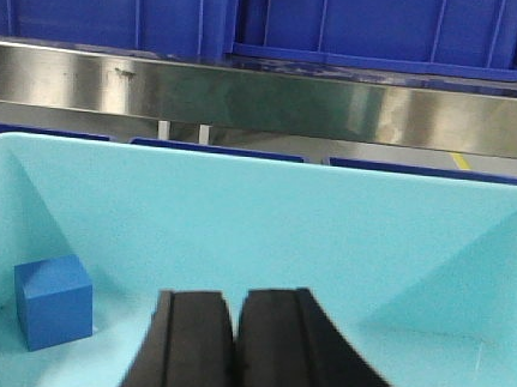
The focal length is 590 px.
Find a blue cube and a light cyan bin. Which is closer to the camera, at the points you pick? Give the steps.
Blue cube: pixel (53, 289), depth ≈ 31.4 cm
Light cyan bin: pixel (470, 290), depth ≈ 35.9 cm
Depths: 31.4 < 35.9
Closer to the camera: blue cube
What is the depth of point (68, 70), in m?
0.56
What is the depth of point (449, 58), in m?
0.72
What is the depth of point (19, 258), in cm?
35.9
